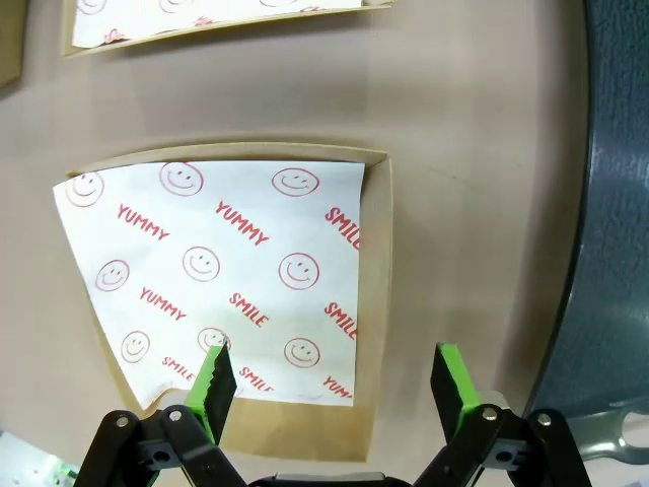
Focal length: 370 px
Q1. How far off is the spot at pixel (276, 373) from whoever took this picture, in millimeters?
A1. 185 millimeters.

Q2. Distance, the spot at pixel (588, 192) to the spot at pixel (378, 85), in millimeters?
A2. 103 millimeters.

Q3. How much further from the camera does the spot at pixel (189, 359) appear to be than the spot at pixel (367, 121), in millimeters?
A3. 45 millimeters.

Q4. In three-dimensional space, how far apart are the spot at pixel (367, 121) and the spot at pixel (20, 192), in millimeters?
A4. 201 millimeters.

